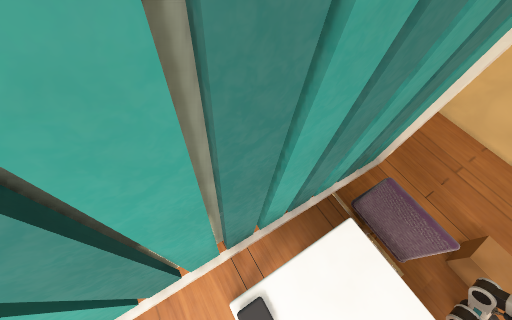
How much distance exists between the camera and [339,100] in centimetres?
46.8

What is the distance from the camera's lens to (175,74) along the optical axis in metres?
0.292

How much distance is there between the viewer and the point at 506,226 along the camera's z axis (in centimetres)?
194.8

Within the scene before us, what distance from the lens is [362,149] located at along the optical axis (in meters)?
1.023

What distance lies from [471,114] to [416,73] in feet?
9.051

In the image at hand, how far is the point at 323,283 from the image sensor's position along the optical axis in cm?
88.5

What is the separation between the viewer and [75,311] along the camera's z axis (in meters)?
0.592

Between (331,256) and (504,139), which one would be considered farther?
(504,139)

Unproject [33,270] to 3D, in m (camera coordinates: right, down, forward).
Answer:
(-0.353, 0.175, 0.340)

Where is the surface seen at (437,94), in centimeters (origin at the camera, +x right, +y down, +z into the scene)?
(83.4, -30.1, 98.3)

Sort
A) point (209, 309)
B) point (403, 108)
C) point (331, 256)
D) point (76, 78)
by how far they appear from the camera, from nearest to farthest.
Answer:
point (76, 78), point (403, 108), point (331, 256), point (209, 309)

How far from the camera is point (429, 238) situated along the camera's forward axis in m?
1.007

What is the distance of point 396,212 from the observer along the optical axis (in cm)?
110.9

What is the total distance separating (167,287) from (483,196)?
287.9 cm

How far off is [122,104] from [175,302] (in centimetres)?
162.5

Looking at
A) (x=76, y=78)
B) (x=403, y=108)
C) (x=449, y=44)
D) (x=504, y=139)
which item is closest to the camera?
(x=76, y=78)

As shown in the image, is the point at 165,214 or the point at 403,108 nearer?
the point at 165,214

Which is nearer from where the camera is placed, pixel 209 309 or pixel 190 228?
pixel 190 228

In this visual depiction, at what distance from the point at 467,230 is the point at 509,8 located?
6.630 feet

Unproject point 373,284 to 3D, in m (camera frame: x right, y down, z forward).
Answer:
(0.495, 0.524, 0.900)

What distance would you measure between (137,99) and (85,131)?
0.193 feet

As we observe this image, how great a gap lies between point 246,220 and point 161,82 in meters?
0.721

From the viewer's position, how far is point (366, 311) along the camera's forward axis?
2.776 ft
